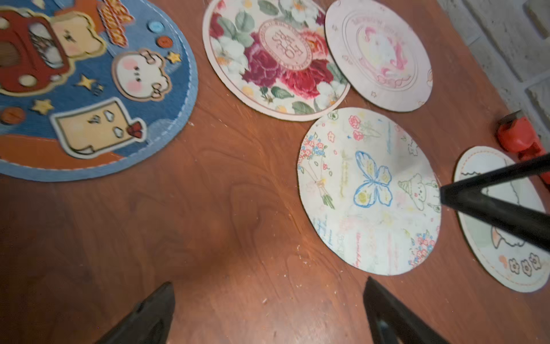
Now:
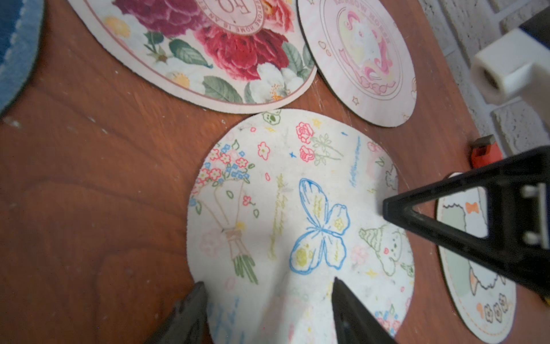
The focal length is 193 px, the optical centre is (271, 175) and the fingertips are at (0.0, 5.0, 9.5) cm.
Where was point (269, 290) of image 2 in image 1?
[342, 213]
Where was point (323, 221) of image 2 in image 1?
[374, 176]
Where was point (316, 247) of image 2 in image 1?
[371, 192]
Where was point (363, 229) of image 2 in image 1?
[400, 181]
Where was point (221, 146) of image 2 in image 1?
[308, 136]
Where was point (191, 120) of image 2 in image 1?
[291, 129]
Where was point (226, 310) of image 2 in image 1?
[321, 220]
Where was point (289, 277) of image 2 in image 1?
[354, 208]
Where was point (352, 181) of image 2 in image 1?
[389, 151]
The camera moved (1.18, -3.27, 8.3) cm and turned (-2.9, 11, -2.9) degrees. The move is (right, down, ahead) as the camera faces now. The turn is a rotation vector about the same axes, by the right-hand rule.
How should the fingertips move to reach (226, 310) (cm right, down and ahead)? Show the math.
In image 1: (321, 220)
Lens distortion: small
Corrected for the turn = (321, 220) rotated by (2.9, -11, 2.9) degrees = (281, 210)
Disparity in y = 210 − 310 = -100 px
Pixels from centre = 210 − 175 = 35 px
Depth = (focal length × move down − pixels from centre × move ahead) / disparity = (193 × (-3.27) − 35 × 8.3) / (-100) = (-631.11 − 290.5) / (-100) = -921.61 / (-100) = 9.2 cm
Right of the camera ≈ -2.1 cm
Down from the camera ≈ 6.0 cm
Offset = (right, down, depth) − fingertips = (-2.1, 6.0, 9.2) − (0.0, 5.0, 9.5) = (-2.1, 1.0, -0.3) cm
Would closing now pinch that exact spot? maybe
